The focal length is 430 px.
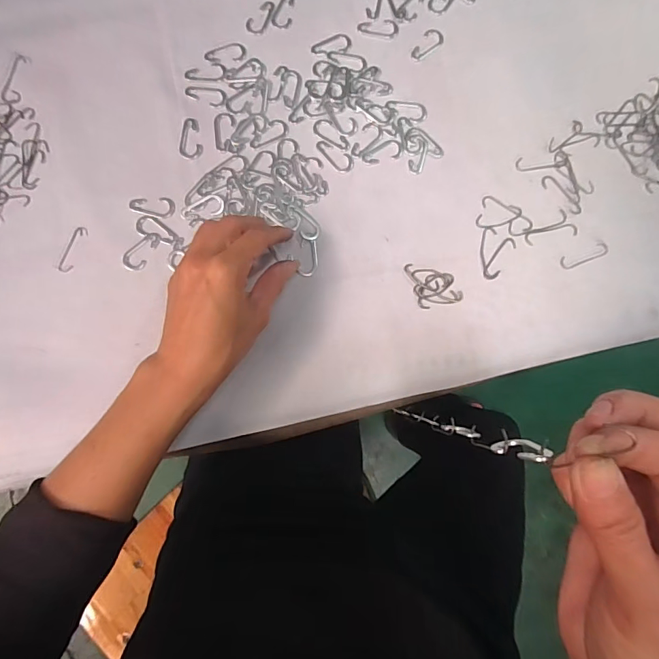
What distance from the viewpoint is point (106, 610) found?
0.453 m

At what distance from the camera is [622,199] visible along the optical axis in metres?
0.376

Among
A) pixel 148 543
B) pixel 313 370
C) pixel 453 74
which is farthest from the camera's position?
pixel 148 543

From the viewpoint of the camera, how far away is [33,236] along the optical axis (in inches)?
13.49

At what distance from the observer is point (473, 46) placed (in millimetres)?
387

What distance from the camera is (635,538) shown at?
156 millimetres

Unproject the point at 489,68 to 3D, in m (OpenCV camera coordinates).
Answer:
(0.145, -0.239, 0.387)

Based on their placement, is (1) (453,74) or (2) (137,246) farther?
(1) (453,74)

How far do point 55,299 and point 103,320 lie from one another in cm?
4.2

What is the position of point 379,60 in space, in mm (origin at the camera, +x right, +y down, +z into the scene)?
(45, -243, 378)

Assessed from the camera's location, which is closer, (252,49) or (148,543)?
(252,49)

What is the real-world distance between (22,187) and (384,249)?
0.310 meters

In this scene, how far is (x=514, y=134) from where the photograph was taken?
37.9 centimetres

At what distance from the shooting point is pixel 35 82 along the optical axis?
35.6 cm

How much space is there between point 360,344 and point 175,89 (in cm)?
27.5

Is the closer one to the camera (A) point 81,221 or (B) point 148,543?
(A) point 81,221

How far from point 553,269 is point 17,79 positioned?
0.489 meters

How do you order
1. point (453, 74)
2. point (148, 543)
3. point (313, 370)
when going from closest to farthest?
point (313, 370) → point (453, 74) → point (148, 543)

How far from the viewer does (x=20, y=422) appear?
0.333 meters

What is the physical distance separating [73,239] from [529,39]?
0.446 meters

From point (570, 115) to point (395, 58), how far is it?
16.5cm

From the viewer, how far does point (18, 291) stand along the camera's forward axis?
33.9 centimetres

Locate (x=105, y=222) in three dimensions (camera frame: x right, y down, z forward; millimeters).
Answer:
(-188, -90, 348)
